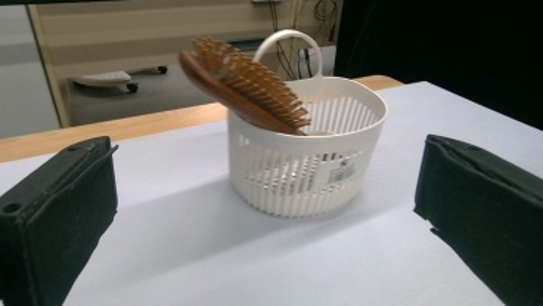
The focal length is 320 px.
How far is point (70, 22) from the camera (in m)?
1.260
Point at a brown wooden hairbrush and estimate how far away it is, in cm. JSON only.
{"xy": [233, 79], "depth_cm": 23.7}
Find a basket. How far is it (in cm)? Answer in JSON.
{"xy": [295, 173], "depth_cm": 28.1}
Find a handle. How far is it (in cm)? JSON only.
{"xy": [284, 34], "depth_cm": 32.4}
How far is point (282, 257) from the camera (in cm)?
27.7
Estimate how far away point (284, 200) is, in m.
0.301
